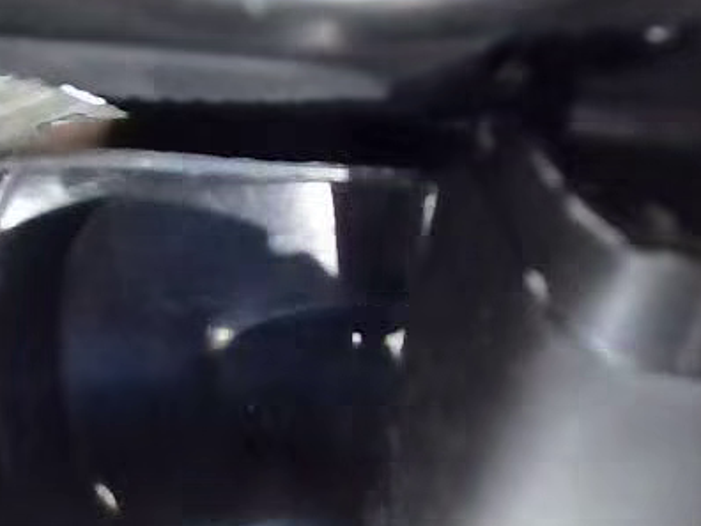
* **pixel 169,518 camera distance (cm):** 11.9
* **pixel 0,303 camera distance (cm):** 9.6
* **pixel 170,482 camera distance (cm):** 11.7
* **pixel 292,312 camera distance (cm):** 10.3
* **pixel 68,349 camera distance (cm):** 10.5
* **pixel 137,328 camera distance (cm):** 10.4
